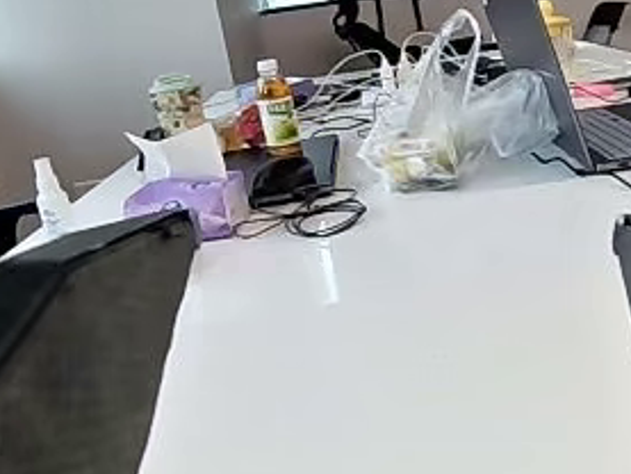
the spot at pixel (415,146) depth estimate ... 32.7 inches
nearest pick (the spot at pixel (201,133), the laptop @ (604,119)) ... the spot at pixel (201,133)
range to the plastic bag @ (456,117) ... 32.1 inches
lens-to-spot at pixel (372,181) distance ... 36.6 inches
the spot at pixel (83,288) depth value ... 3.0 inches
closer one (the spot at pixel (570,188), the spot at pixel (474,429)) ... the spot at pixel (474,429)
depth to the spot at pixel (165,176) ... 32.3 inches
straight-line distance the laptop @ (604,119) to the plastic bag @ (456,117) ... 12.1 inches
